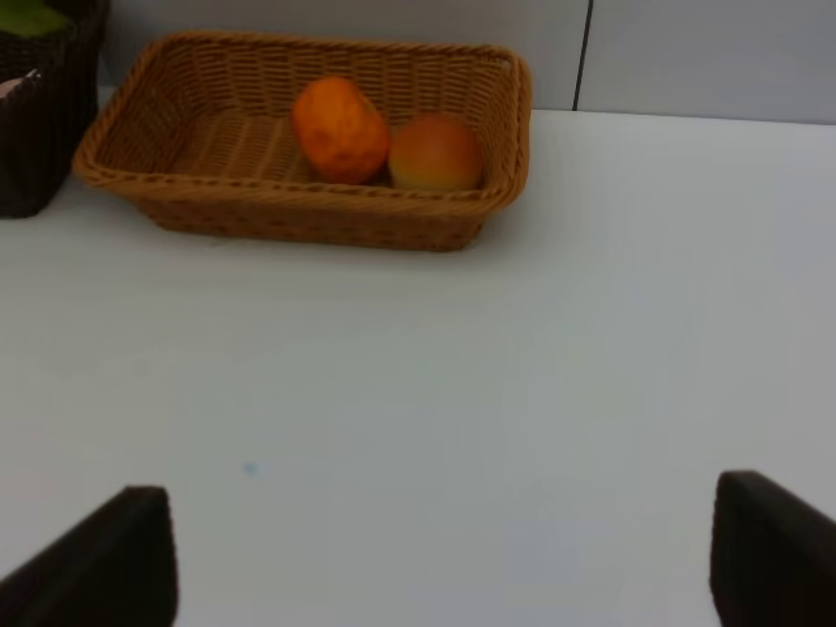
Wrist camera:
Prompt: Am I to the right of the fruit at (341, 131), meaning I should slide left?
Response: yep

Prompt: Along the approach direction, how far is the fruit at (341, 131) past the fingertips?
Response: around 16.1 inches

